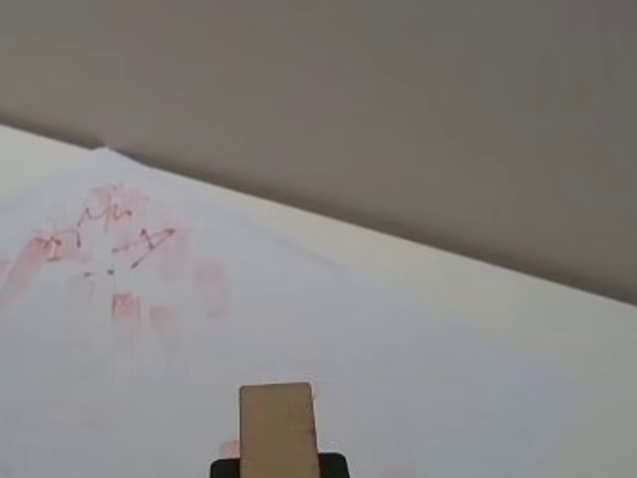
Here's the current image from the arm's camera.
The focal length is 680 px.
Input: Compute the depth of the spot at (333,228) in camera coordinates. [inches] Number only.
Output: 14.3
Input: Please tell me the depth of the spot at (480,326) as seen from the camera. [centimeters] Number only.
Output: 32.1
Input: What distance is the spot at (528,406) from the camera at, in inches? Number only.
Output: 11.3
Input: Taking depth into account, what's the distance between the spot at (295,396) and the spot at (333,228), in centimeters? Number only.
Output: 21.0
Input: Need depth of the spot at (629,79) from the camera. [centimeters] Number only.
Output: 31.0
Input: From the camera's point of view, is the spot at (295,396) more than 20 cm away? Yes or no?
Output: No.
